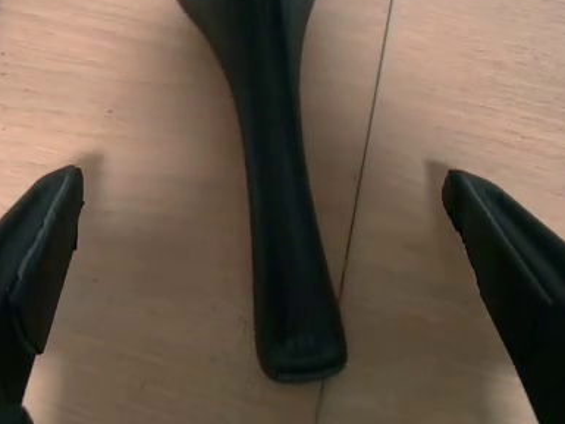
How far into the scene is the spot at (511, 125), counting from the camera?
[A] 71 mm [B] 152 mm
B
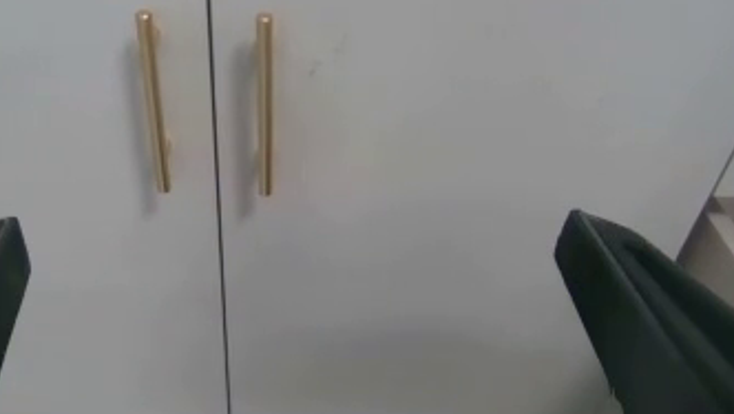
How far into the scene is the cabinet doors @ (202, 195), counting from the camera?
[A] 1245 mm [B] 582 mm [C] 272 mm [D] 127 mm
B
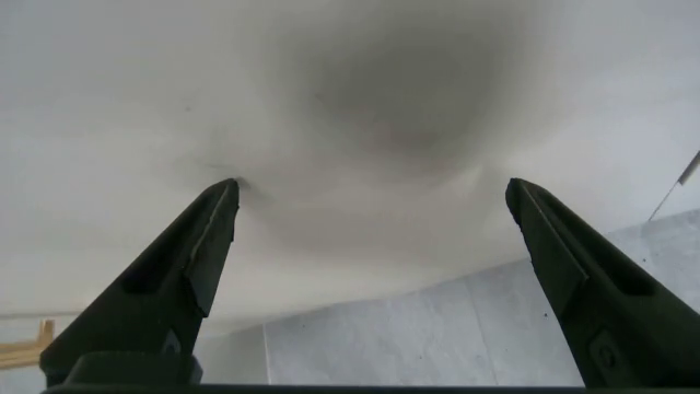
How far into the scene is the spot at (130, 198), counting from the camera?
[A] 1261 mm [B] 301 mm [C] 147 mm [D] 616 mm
C
